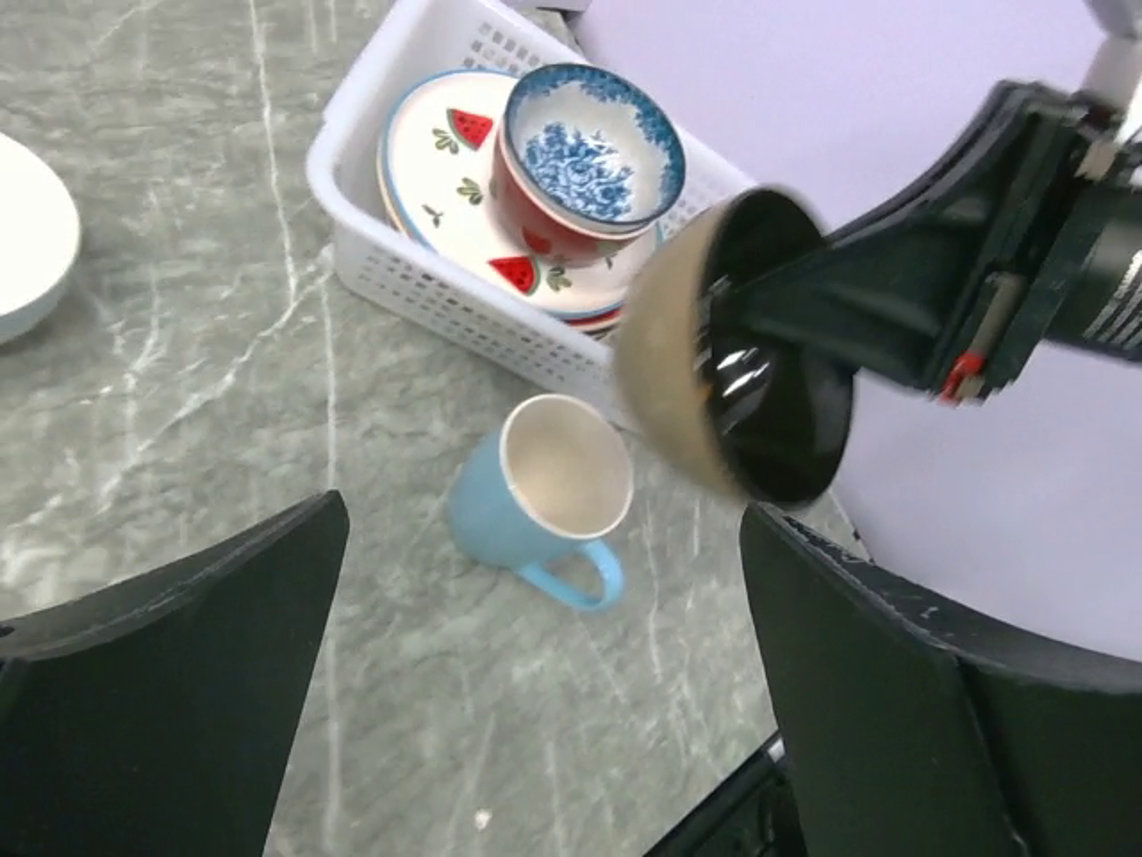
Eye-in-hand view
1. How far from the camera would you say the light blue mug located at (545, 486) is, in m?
0.444 meters
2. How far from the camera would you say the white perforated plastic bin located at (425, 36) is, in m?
0.483 meters
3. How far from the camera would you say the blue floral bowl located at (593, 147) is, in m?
0.474 meters
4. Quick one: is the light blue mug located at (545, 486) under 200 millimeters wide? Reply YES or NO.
YES
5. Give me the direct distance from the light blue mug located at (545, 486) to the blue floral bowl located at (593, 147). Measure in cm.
23.2 centimeters
